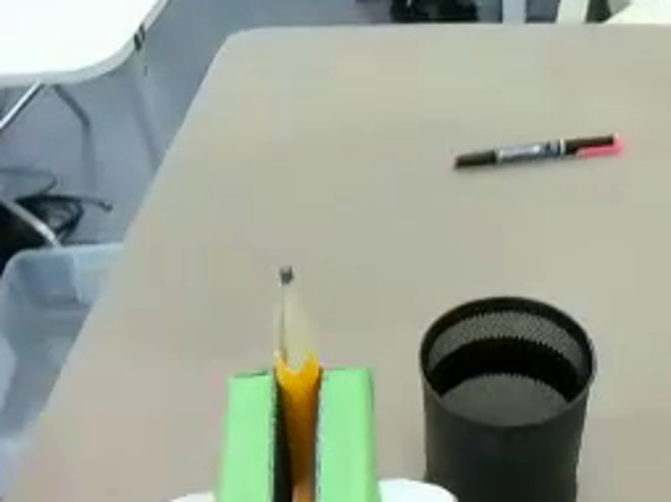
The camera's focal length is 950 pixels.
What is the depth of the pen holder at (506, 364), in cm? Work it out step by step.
True size ≈ 7.3 cm
Edges: (424, 420), (582, 420)
Size in the image = 582 - 424 = 158 px
Depth = focal length · true size / size in the image = 950 · 7.3 / 158 = 43.9 cm
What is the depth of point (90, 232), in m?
2.246
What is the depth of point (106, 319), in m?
0.636
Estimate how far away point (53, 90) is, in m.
2.822
